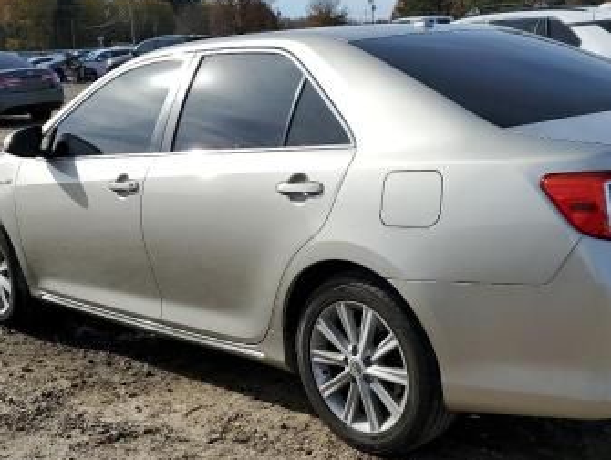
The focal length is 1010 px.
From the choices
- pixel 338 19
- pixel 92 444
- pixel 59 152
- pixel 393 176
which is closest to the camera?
pixel 393 176

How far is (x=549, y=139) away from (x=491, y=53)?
104 centimetres

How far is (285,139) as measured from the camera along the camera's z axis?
162 inches

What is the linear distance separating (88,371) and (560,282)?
2.89 metres

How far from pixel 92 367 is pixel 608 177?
312 cm

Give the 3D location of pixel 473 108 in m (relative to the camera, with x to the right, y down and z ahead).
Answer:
(0.61, -0.44, 3.66)

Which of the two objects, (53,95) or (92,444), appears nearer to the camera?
(92,444)

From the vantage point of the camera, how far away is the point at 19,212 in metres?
5.53

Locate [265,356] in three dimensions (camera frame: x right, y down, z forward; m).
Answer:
(-0.17, 0.53, 4.22)

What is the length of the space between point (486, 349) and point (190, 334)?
1627 millimetres

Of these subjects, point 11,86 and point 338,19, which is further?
point 338,19

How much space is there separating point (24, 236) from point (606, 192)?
344 cm

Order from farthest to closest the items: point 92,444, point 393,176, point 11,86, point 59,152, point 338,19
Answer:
point 338,19 → point 11,86 → point 59,152 → point 92,444 → point 393,176

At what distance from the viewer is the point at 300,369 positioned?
406cm

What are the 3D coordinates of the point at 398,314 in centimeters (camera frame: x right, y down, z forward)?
(33, 30, 359)

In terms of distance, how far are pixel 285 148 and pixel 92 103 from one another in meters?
1.56

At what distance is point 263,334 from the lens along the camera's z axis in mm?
4179

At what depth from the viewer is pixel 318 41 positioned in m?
4.28

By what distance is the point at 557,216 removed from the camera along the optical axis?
3157mm

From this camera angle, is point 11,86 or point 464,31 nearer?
point 464,31

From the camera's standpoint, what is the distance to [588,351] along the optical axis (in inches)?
124

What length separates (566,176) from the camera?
3.17m

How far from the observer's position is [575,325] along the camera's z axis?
10.4 ft
